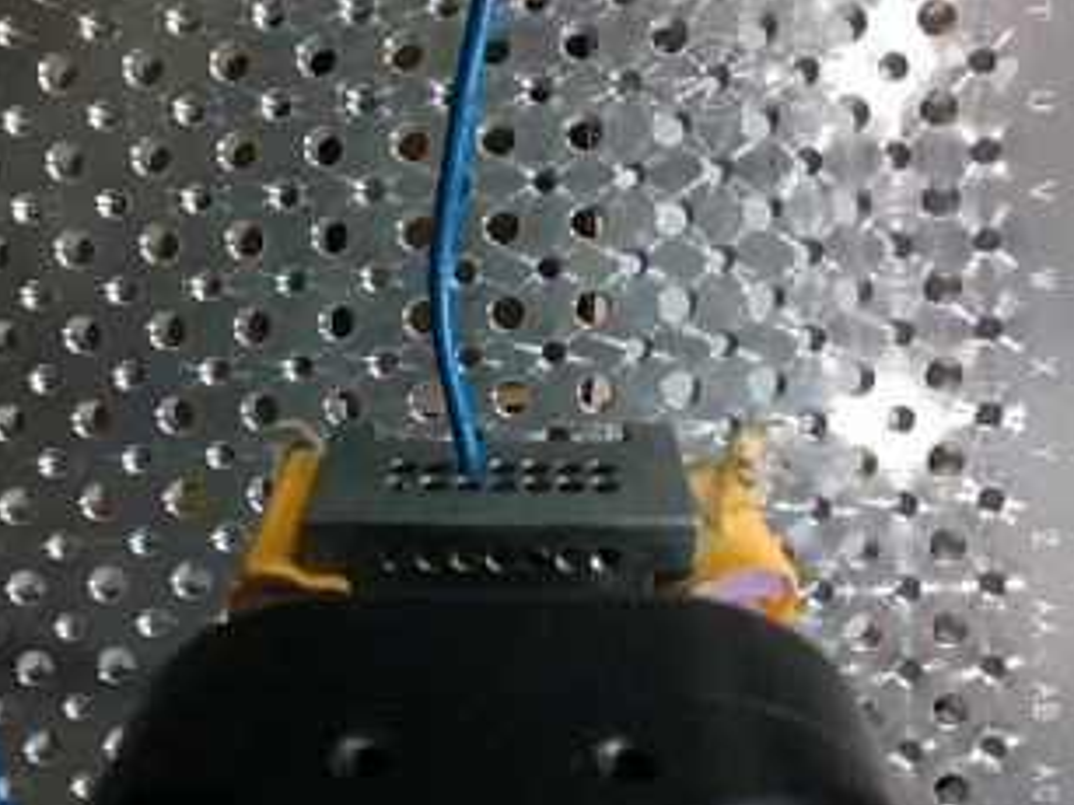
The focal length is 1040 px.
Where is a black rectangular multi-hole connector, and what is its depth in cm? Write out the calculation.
Position in the image: (575, 512)
Edges: (309, 507), (690, 507)
Size in pixels = 690 - 309 = 381 px
True size: about 4.1 cm
Depth = focal length * true size / size in pixels = 1040 * 4.1 / 381 = 11.2 cm
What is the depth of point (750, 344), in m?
0.245
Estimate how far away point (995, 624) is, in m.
0.249
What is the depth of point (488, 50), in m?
0.241
